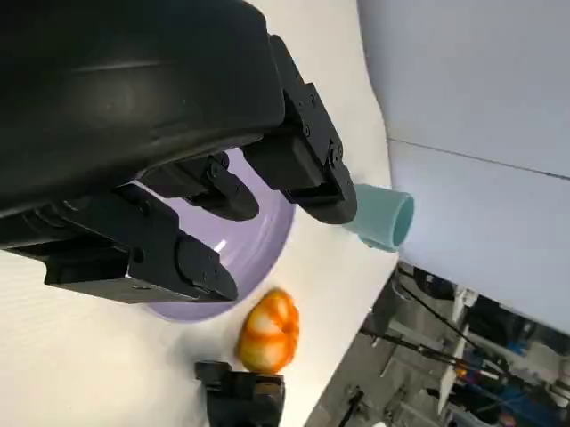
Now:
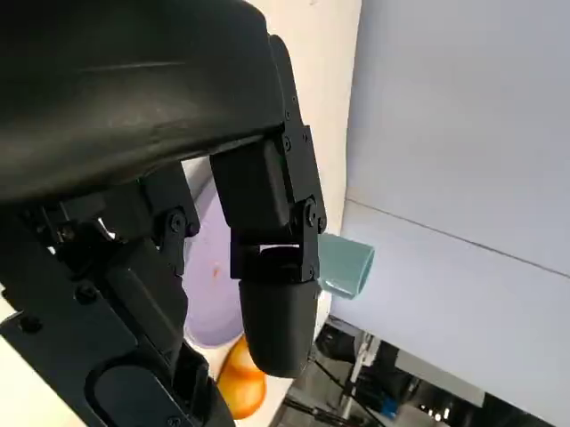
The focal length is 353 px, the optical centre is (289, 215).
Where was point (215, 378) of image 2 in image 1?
[237, 340]
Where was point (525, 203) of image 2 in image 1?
out of view
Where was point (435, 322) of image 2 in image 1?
[515, 268]
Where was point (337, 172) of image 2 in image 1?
[364, 112]
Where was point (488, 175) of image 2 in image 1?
[552, 85]
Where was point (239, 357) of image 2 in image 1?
[256, 322]
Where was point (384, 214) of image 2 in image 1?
[431, 151]
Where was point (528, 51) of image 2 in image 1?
out of view
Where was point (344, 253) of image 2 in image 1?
[373, 205]
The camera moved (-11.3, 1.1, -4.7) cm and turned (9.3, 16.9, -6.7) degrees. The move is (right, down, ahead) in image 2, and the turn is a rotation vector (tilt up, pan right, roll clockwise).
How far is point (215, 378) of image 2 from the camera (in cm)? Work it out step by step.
Same point in image 1: (237, 340)
Lens distortion: small
Corrected for the turn = (237, 340) rotated by (-9.3, -16.9, 6.7) degrees = (91, 412)
Disparity in x = 91 - 215 = -124 px
Pixels from centre = 91 - 289 = -198 px
Depth = (focal length * move right - pixels from centre * move ahead) / disparity = (353 * (-11.3) - (-198) * (-4.7)) / (-124) = (-3988.9 - 930.6) / (-124) = -4919.5 / (-124) = 39.7 cm
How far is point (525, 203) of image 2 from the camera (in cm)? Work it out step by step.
Same point in image 1: out of view, so can't triangulate
Estimated depth ≈ 48.5 cm
